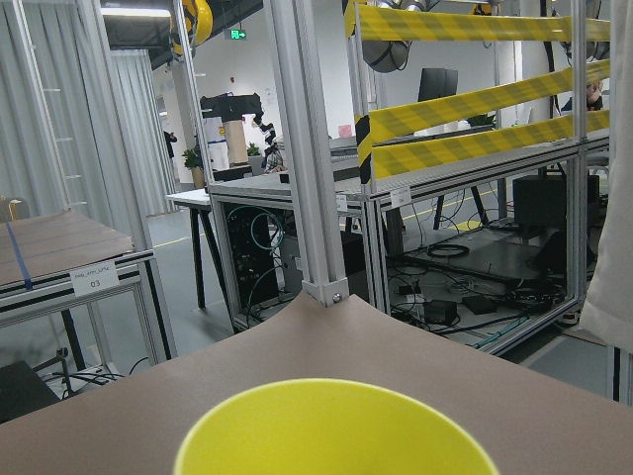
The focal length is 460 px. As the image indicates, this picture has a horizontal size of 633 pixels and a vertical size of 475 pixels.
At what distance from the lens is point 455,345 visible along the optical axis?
34.3cm

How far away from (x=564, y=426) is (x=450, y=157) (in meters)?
1.346

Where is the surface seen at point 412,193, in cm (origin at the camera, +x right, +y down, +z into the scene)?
(29.2, -14.0, 139.1)

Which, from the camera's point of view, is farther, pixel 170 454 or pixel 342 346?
pixel 342 346

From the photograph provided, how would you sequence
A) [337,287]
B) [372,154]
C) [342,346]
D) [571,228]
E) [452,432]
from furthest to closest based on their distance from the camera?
1. [571,228]
2. [372,154]
3. [337,287]
4. [342,346]
5. [452,432]

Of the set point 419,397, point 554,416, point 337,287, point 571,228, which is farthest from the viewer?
point 571,228

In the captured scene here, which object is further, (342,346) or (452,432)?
(342,346)

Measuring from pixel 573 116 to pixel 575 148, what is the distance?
157 millimetres

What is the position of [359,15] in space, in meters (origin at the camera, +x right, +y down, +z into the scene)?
(0.114, -0.594, 1.215)

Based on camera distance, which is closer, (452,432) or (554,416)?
(452,432)

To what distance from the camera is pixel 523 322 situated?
1.935 meters

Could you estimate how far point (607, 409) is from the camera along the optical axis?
0.832ft

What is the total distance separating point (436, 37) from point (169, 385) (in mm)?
1372

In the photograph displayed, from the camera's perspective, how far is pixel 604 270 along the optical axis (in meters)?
0.772

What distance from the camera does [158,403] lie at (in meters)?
0.324

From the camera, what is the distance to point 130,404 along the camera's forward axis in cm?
32.8

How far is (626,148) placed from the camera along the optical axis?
70.6 cm

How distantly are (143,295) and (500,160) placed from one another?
4.247 ft

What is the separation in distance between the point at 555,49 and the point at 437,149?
3.184ft

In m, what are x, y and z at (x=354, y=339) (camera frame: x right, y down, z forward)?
(0.031, 0.081, 0.371)

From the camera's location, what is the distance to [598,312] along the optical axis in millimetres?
798

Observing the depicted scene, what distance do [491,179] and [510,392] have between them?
1.447 meters

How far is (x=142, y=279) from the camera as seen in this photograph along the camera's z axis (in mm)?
945
